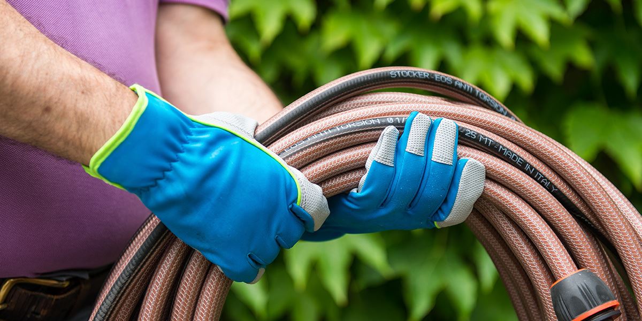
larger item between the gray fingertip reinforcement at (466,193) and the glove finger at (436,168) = the glove finger
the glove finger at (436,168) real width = 2.7 cm
